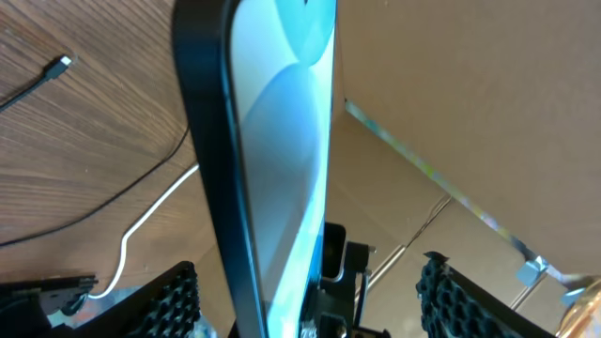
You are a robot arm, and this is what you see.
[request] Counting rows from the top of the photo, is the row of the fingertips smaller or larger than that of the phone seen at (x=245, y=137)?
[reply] larger
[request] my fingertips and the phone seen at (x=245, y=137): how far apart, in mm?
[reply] around 64 mm
